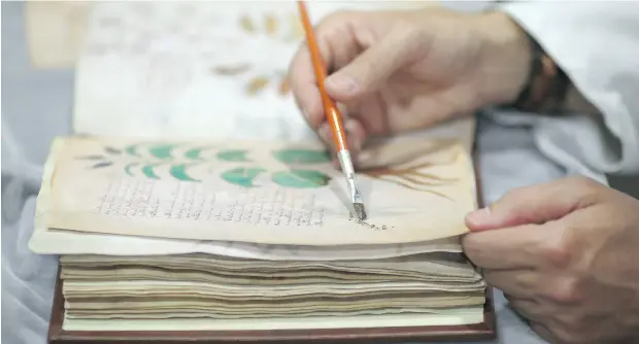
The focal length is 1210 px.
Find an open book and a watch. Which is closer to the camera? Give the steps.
Open book: at (256, 236), depth: about 62.1 cm
Watch: at (543, 83), depth: about 77.6 cm
Compare the depths: 62.1 < 77.6
Closer to the camera: open book
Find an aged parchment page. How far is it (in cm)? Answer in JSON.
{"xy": [196, 246], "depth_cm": 61.9}
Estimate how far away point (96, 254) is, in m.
0.62
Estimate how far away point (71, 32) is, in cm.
84.9
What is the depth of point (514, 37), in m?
0.77
